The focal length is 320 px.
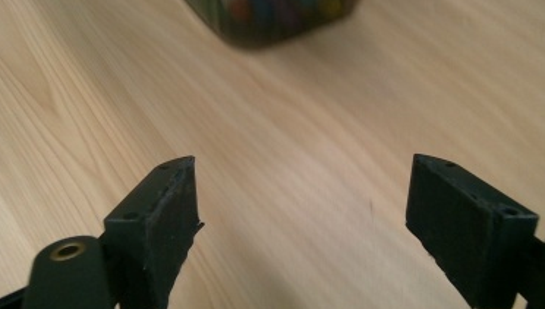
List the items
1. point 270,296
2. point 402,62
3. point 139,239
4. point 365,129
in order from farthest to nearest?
point 402,62 → point 365,129 → point 270,296 → point 139,239

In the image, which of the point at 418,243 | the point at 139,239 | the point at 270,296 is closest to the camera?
the point at 139,239

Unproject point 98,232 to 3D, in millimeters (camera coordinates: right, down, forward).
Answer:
(-85, 38, 156)

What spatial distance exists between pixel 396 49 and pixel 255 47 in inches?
4.50

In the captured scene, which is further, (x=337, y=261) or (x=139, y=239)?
(x=337, y=261)

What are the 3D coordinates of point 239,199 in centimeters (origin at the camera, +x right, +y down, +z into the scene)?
(-1.8, 2.5, 17.4)

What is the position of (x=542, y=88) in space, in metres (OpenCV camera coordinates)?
(0.219, -0.054, 0.253)

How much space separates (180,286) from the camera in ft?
0.490

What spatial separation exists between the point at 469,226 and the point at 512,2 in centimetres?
35.2

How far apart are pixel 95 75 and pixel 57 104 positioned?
0.029m

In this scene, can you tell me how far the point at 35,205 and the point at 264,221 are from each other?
0.374 feet

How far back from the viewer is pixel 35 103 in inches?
7.32

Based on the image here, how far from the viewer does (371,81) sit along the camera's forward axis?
23.2cm

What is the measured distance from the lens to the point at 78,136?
17.9cm

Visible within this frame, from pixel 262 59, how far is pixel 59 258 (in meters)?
0.191

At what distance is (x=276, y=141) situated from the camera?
19.6 cm

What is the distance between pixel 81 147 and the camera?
0.579ft

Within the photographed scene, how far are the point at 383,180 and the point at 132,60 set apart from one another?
0.587ft

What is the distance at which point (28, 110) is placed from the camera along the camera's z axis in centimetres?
18.3

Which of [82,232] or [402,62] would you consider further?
[402,62]

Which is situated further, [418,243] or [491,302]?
[418,243]

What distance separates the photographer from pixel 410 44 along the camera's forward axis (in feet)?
0.850

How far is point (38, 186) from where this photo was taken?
0.163 meters
